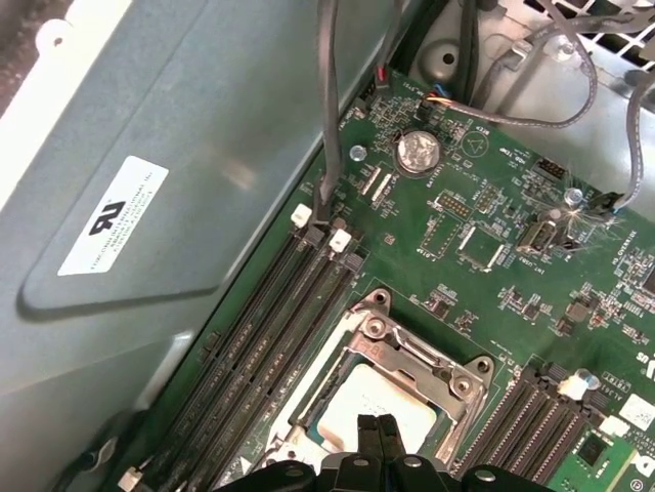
> Estimate how far from the lens the spot at (273, 370) is.
19.4 cm
> Is it the case that the spot at (218, 30) lies farther from the camera than the spot at (274, 247)? True or false?
false
> please estimate depth for the spot at (503, 133)
19.0 cm
> Tell me the distance between the camera and the spot at (184, 44).
7.8 cm
> Give the depth of the spot at (10, 383) relative to the camera.
9.2 cm
